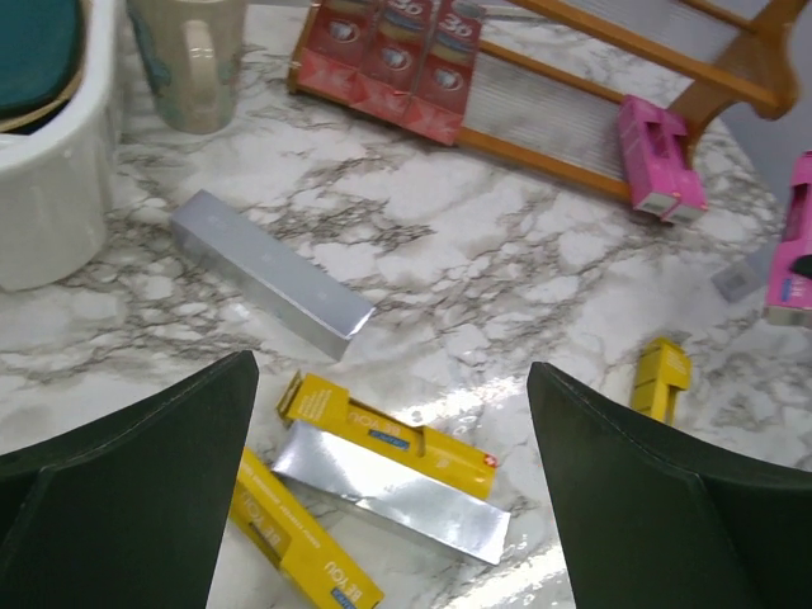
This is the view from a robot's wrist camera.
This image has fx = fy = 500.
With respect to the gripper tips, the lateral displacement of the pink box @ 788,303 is 29.6 cm to the right.
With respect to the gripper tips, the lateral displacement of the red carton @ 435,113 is 3.3 cm to the right.
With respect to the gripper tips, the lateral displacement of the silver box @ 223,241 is 13.5 cm to the left.
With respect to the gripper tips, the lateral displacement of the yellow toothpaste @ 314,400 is 6.2 cm to the left.
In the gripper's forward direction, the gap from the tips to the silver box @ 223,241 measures 20.2 cm.
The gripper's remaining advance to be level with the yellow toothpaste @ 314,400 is 9.8 cm.
